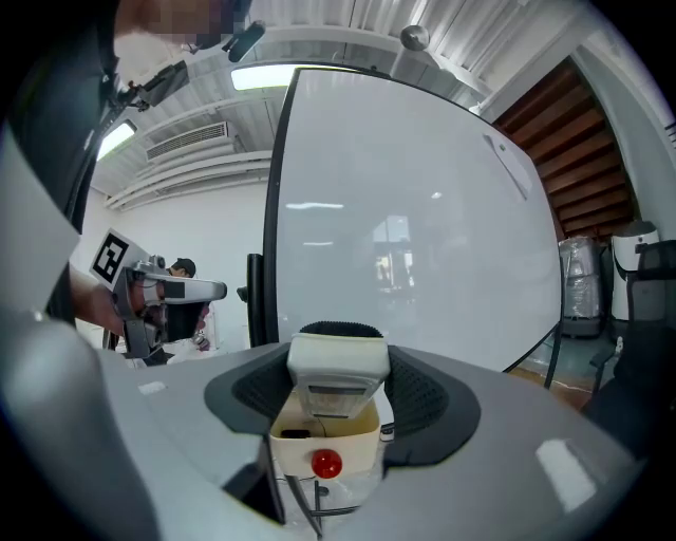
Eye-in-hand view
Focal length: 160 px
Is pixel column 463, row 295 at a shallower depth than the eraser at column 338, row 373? No.
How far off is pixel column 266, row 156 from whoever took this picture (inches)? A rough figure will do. Around 62 in.
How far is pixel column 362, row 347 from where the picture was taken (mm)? Maybe 77 mm.
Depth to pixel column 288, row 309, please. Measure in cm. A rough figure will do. Its depth is about 22 cm.
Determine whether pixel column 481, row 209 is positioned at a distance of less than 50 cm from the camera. Yes.
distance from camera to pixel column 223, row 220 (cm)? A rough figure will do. 190 cm or so.
